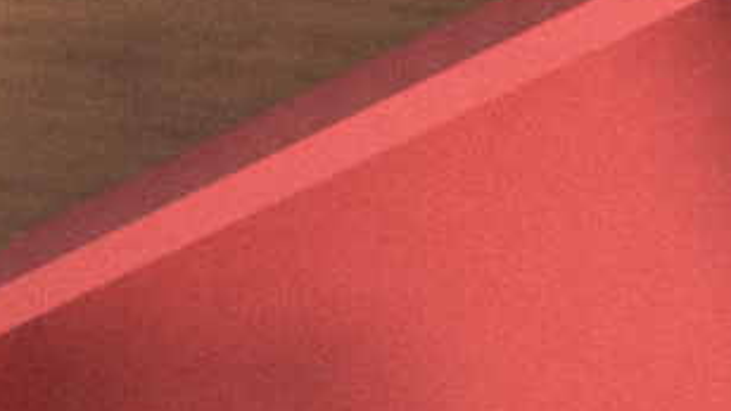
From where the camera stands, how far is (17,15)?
21.8 cm

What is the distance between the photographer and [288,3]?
0.207 meters

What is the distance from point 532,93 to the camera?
0.201 metres

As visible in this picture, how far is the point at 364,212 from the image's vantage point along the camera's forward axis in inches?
8.53

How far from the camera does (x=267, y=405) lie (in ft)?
0.778

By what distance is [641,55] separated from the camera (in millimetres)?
195

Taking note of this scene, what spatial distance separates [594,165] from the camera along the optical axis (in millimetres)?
204

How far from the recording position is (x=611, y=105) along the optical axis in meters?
0.199

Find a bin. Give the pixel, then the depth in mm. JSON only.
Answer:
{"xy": [646, 286], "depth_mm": 212}
